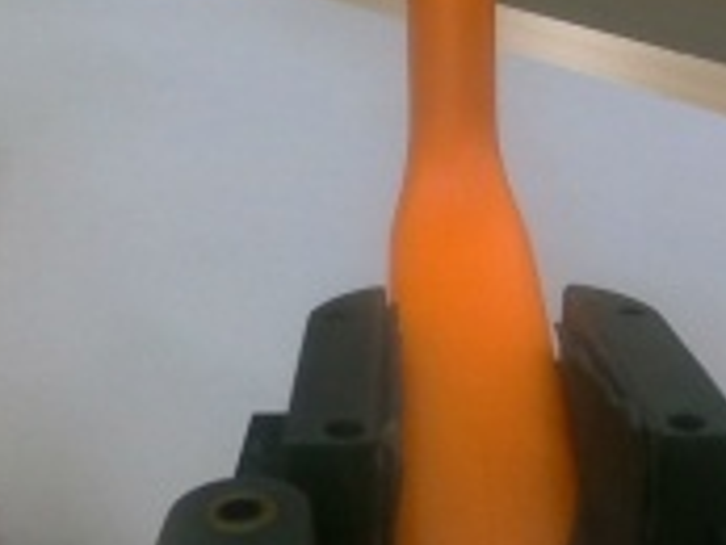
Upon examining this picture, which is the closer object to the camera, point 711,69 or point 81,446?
point 81,446

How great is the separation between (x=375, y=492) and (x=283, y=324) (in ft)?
0.631

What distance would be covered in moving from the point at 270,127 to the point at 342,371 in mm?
288

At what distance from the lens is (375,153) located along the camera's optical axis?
0.349m

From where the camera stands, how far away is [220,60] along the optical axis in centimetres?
41.8

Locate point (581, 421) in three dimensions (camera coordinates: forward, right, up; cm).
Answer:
(9.0, 2.2, -1.5)

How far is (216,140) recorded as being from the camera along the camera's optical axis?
0.358 meters

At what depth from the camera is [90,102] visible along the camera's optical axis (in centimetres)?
38.4

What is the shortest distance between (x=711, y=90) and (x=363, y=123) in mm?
184

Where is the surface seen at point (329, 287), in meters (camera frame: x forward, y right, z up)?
(0.281, -0.010, -0.005)

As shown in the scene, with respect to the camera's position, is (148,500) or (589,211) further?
(589,211)

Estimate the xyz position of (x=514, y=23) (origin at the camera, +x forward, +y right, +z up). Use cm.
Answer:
(50.4, 8.4, 13.7)

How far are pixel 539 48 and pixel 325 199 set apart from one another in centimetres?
20.7

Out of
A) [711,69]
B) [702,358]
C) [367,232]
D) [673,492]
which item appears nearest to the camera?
[673,492]

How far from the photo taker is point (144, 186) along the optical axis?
331mm

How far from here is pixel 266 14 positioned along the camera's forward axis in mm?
465

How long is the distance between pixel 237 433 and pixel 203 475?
15 mm

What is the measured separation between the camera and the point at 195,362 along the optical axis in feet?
0.830

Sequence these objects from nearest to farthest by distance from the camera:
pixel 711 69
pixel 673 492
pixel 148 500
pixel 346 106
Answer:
pixel 673 492, pixel 148 500, pixel 346 106, pixel 711 69

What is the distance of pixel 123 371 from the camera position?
0.824 feet

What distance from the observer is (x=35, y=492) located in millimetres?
216

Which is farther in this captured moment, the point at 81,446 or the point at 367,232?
the point at 367,232

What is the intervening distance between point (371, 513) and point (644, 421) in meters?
0.024
